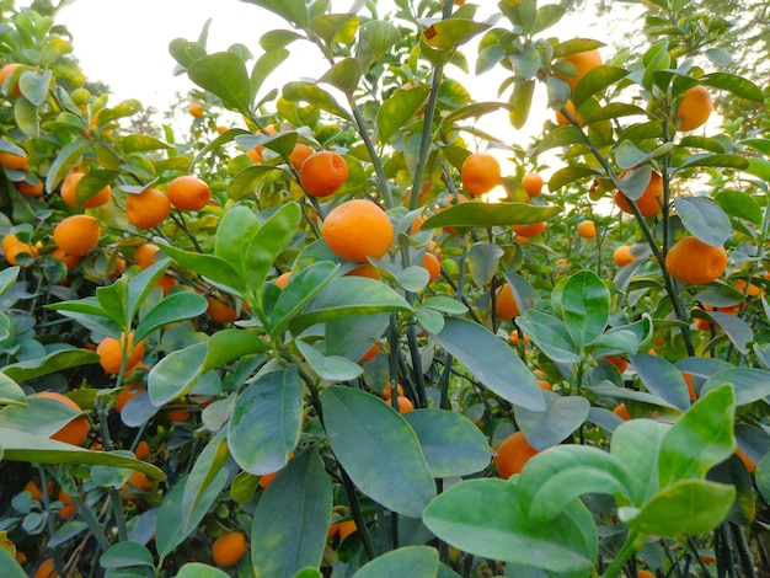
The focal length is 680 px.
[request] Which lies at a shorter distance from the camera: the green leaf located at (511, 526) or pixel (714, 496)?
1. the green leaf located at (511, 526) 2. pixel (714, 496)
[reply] 2.
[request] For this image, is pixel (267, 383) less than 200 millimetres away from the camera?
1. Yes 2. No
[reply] 2.
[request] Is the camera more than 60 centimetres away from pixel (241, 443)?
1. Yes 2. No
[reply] 2.
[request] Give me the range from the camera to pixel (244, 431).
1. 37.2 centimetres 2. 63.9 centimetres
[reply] 1.
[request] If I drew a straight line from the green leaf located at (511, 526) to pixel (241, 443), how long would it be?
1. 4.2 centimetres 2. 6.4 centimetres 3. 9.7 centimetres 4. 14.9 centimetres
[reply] 4.
